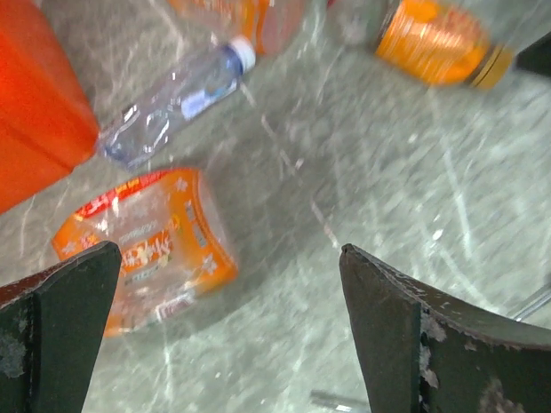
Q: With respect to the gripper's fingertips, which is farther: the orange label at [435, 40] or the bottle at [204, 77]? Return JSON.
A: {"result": "orange label"}
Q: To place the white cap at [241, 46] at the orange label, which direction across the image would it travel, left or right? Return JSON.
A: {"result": "right"}
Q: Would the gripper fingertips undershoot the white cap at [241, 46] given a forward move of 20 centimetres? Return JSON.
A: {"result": true}
